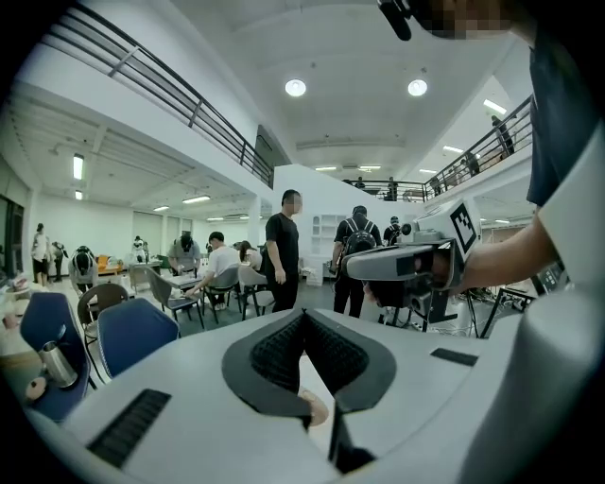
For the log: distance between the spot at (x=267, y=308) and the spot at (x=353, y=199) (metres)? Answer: 3.770 metres
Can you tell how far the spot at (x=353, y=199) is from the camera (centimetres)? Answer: 421.0 centimetres
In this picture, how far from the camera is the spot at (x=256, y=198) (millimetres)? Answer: 3996 millimetres
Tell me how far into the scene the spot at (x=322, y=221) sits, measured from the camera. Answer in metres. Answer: 4.281 metres
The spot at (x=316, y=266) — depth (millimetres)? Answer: 3944 millimetres
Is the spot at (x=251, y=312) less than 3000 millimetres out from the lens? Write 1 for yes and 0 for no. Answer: 1
